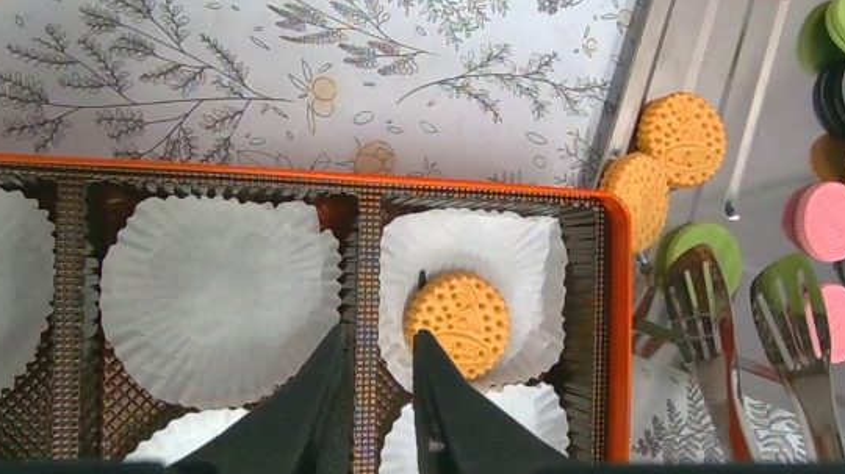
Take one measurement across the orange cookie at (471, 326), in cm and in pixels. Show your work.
Actual size ≈ 4.8 cm
Edge pixels: (416, 296), (505, 345)
Size in the image = √((505 − 416)² + (345 − 296)²) = 102 px
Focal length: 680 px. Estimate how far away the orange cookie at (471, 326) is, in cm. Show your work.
Depth = focal length × actual size ÷ size in the image = 680 × 4.8 ÷ 102 = 32.0 cm
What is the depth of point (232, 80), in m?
0.287
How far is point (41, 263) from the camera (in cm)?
25.6
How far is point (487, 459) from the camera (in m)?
0.079
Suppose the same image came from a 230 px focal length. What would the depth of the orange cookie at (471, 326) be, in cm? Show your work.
Depth = focal length × actual size ÷ size in the image = 230 × 4.8 ÷ 102 = 10.8 cm
